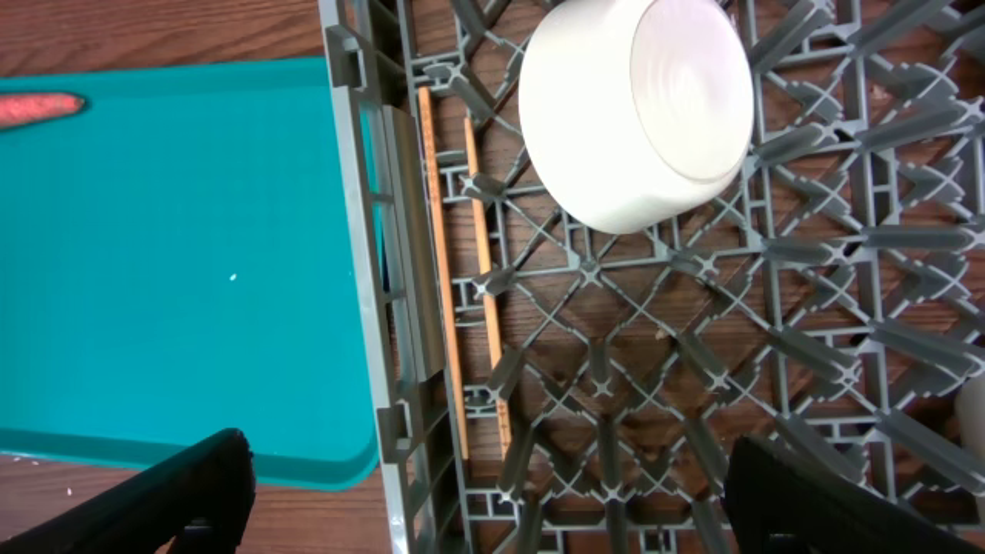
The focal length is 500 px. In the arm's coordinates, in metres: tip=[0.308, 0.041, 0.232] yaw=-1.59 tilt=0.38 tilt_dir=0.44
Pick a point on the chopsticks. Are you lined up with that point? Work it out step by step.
Chopsticks: at (447, 277)
Where the gripper would land: (553, 296)
Gap right in the picture ≈ -0.067 m
Gap up in the picture ≈ 0.012 m
Picture right, in the arm's axes = (cos(yaw), sin(yaw)) = (cos(-1.59), sin(-1.59)) = (-0.019, -1.000)
Picture up, in the arm's axes = (-sin(yaw), cos(yaw)) = (1.000, -0.019)
Move = gap right · picture right + gap up · picture up = -0.067 · (-0.019, -1.000) + 0.012 · (1.000, -0.019) = (0.013, 0.067) m
Target = tip + move = (0.308, 0.041) + (0.013, 0.067) = (0.321, 0.108) m
Length of the move = √(0.013² + 0.067²) = 0.068 m
Lined up (within 0.02 m)? 0.068 ≥ 0.02, so no
